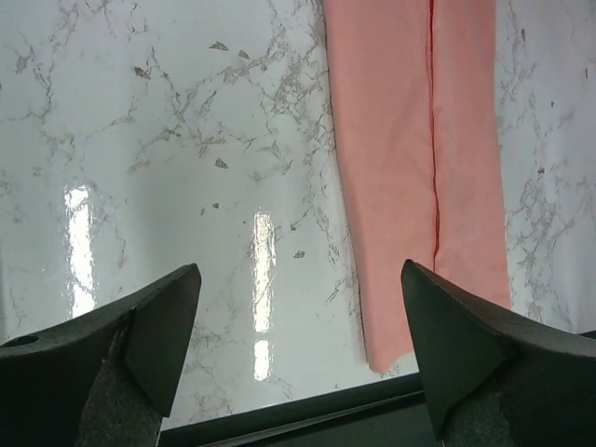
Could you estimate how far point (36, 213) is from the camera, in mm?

Looks like 246 mm.

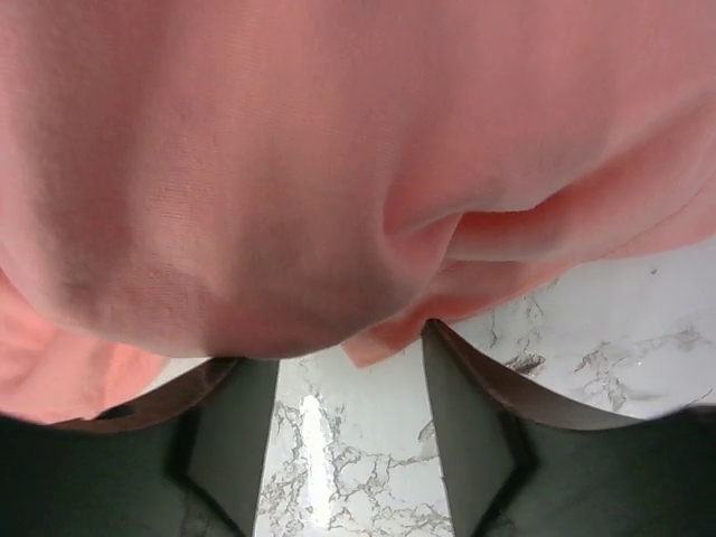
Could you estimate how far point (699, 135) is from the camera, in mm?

Looks like 99 mm.

